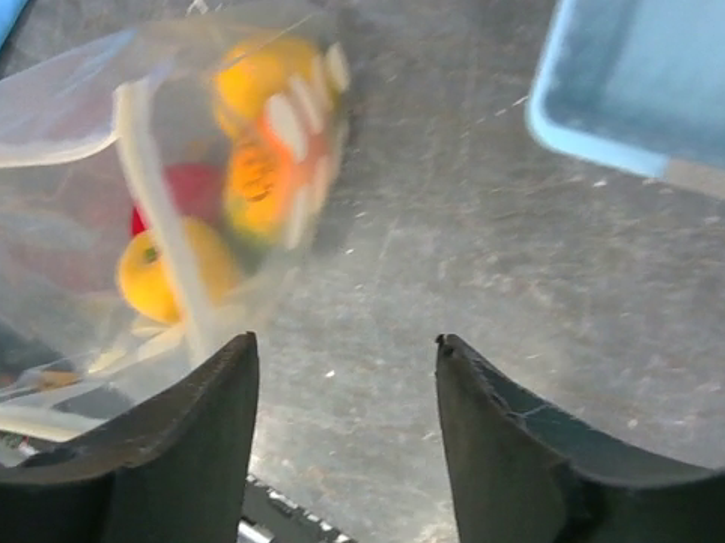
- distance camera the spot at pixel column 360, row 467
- About 45.0 cm.
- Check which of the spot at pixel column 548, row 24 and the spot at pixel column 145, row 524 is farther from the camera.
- The spot at pixel column 548, row 24.
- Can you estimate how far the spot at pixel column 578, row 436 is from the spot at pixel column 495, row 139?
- About 30.1 cm.
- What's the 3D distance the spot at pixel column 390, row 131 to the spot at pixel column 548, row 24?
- About 11.1 cm.
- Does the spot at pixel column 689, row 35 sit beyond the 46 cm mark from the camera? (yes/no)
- No.
